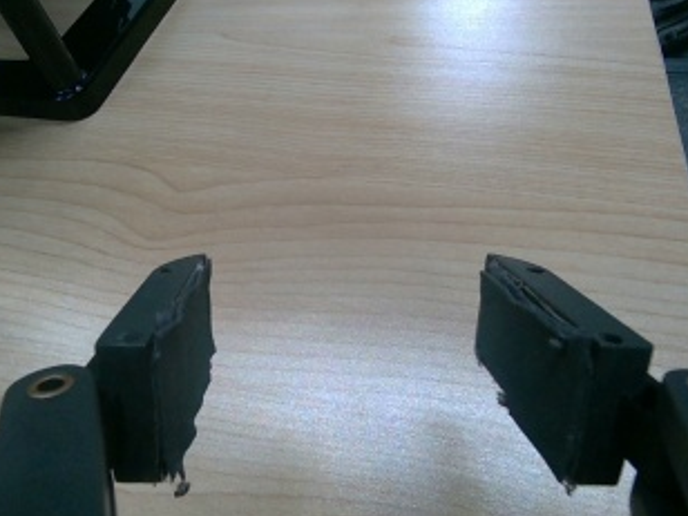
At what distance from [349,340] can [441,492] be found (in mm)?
52

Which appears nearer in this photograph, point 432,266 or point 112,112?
point 432,266

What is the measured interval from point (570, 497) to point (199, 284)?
0.376 ft

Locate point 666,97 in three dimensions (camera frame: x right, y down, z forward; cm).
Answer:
(13.3, -6.7, 21.2)

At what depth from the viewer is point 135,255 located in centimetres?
18.3

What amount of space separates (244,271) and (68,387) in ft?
0.38

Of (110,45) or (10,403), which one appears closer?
(10,403)

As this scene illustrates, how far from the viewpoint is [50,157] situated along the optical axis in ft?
0.71

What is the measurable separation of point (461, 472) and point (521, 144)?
130 millimetres

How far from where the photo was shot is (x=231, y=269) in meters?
0.18

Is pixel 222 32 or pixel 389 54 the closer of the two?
pixel 389 54

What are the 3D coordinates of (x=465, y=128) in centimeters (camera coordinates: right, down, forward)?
(5.1, -5.5, 21.0)

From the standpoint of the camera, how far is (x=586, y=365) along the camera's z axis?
2.77 inches

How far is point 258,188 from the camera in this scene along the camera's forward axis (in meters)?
0.20

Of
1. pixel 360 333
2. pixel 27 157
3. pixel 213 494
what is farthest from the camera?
pixel 27 157

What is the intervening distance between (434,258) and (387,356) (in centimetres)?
4.1

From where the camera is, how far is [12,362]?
0.16 m

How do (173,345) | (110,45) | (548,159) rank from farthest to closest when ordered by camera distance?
(110,45) > (548,159) > (173,345)

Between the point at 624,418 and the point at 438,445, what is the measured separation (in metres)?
0.08

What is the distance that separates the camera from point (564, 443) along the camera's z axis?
76mm

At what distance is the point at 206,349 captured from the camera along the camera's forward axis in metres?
0.09

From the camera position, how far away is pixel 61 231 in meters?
0.19

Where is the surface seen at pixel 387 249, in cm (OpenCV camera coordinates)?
(1.5, -0.3, 17.9)
